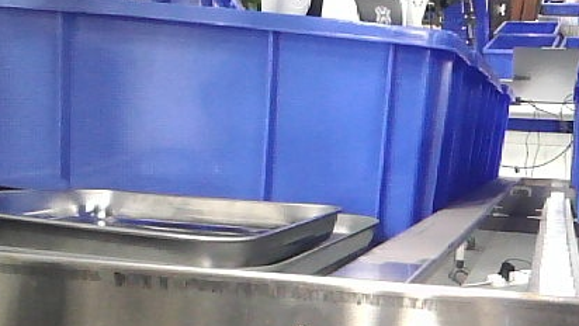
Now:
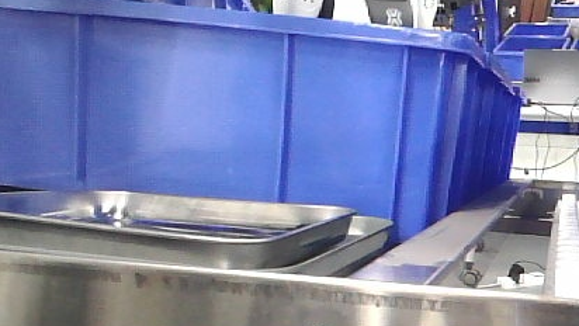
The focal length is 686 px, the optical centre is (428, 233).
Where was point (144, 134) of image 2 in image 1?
[128, 132]
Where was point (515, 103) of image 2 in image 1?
[503, 101]
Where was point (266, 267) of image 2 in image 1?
[248, 266]
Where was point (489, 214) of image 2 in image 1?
[476, 211]
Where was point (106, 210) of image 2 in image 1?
[89, 209]
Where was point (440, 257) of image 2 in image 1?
[424, 255]
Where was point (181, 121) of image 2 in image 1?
[166, 119]
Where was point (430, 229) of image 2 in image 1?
[415, 227]
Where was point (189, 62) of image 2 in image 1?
[173, 60]
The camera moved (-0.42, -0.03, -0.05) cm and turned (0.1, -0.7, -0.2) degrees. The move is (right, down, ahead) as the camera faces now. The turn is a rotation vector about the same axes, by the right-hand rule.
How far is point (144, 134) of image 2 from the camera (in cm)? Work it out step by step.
Same point in image 1: (128, 132)
Lens distortion: small
Without the rotation = (128, 132) rotated by (-0.1, 0.7, 0.2) degrees = (138, 133)
Shift in x = 138 − 144 = -6 px, too small to triangulate
Depth ≈ 60.0 cm
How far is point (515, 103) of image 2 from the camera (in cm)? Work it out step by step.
Same point in image 1: (503, 101)
Lens distortion: small
Without the rotation = (503, 101) rotated by (-0.1, 0.7, 0.2) degrees = (512, 102)
Shift in x = 512 − 515 = -3 px, too small to triangulate
Depth ≈ 96.9 cm
